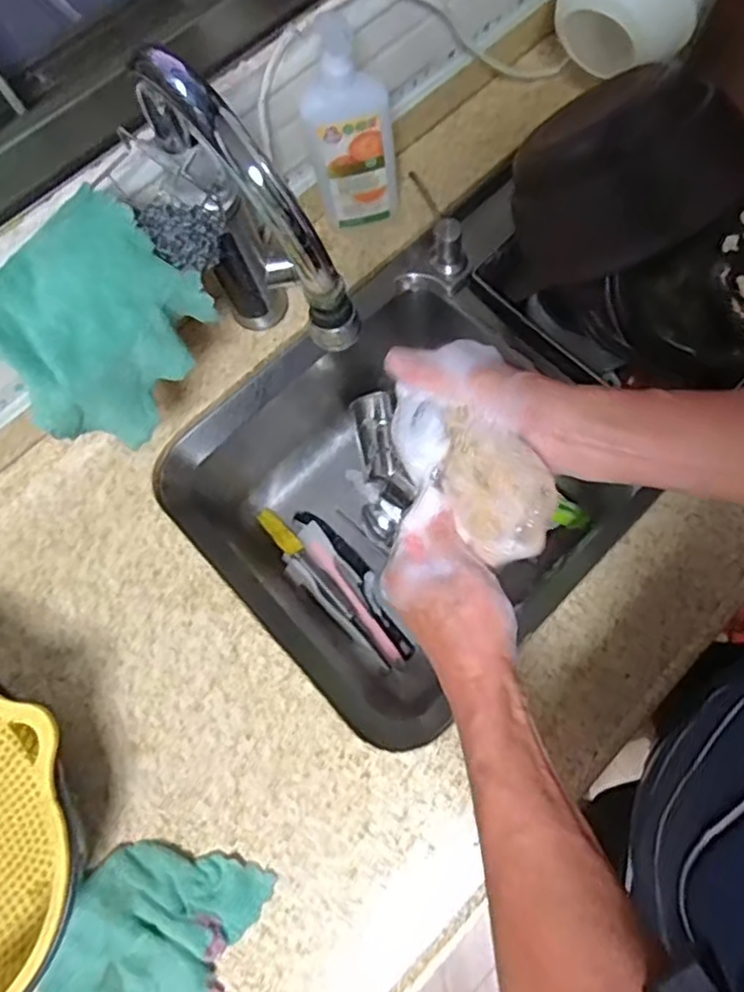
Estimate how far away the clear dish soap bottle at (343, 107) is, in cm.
64.4
